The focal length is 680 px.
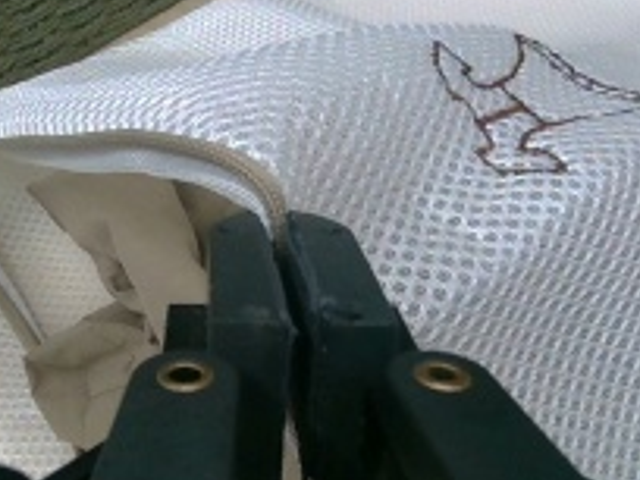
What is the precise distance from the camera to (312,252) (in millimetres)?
95

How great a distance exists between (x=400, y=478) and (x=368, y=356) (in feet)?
0.044

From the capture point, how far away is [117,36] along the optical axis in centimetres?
34.3

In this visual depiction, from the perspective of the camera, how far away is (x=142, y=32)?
346mm

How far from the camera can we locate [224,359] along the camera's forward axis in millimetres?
74

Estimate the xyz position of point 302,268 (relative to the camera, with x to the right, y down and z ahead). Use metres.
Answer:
(-0.003, 0.004, 0.091)

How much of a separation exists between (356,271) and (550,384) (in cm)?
11.4

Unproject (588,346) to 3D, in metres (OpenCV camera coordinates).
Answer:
(0.068, 0.028, 0.190)

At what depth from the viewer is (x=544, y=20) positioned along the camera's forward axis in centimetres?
36.3

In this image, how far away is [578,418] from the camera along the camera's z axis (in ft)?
0.620

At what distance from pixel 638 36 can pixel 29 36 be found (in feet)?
0.968

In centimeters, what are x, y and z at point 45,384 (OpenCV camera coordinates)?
(-8.7, 4.6, 20.8)

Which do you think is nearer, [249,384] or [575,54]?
[249,384]

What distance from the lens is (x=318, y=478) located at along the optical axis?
82 mm

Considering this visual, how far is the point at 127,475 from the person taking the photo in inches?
2.22

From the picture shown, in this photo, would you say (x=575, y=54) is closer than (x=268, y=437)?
No

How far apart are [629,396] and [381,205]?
85 millimetres

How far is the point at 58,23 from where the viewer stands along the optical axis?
307 millimetres

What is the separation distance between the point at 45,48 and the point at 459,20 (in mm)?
207

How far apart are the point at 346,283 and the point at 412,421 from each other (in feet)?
0.079
